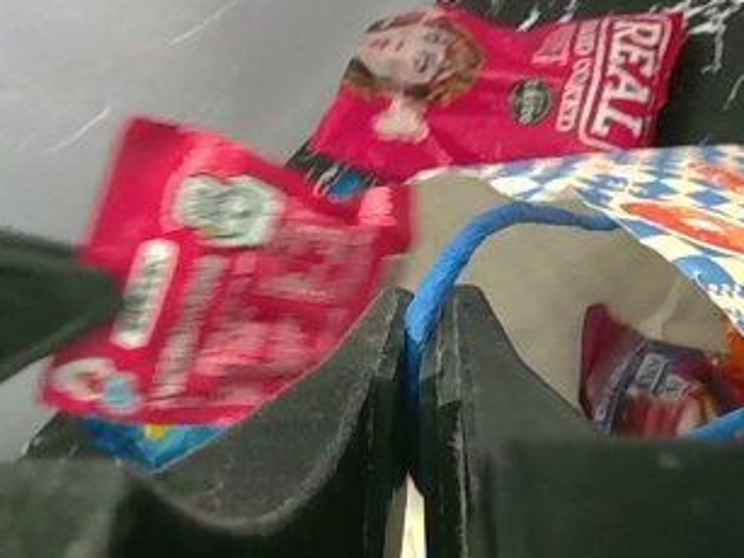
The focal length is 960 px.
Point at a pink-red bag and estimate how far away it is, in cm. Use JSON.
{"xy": [500, 90], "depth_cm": 65.7}
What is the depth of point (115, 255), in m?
0.263
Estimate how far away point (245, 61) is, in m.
0.825
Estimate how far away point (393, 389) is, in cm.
11.6
